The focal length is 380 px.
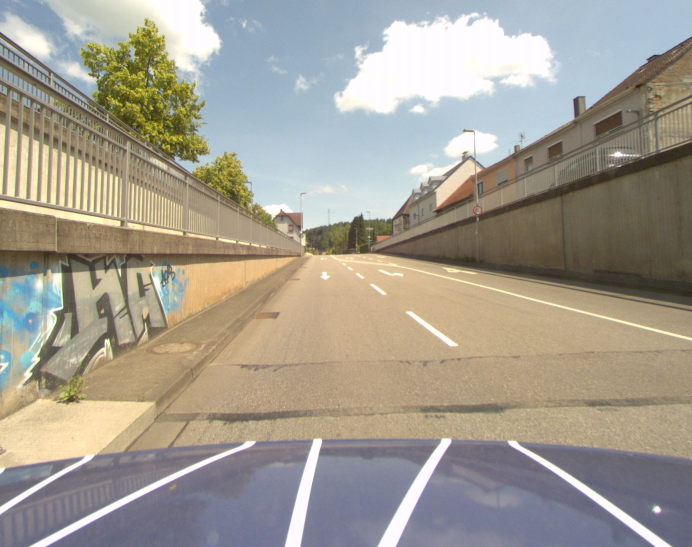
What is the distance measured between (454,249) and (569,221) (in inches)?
522

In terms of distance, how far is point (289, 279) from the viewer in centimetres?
1836

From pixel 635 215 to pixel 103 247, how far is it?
14.7 metres

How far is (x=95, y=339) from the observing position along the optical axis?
170 inches

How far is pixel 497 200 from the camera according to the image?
22069 millimetres

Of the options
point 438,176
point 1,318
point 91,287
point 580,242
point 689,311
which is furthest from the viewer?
point 438,176

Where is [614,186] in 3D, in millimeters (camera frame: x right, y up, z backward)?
(8990, 2990, -13451)

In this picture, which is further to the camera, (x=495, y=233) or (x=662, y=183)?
(x=495, y=233)

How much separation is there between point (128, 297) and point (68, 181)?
180 centimetres

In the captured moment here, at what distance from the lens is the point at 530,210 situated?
18.6 metres

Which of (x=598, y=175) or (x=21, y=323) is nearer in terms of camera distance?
(x=21, y=323)

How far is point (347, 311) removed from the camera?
9694 mm

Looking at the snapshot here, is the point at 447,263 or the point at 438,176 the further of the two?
the point at 438,176

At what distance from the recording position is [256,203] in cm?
5630

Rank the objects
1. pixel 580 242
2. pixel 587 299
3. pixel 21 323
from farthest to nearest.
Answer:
pixel 580 242 > pixel 587 299 > pixel 21 323

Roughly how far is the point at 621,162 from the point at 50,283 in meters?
15.9

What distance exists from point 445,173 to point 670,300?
54.9 metres

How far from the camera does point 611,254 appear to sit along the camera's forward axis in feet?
45.1

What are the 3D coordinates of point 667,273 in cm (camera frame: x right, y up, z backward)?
(916, 5, -1169)

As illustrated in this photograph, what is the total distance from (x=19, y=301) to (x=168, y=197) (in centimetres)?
379

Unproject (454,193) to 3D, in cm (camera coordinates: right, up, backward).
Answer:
(1467, 1117, -5321)

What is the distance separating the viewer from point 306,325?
8.14 m

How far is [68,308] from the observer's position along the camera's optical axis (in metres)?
3.82
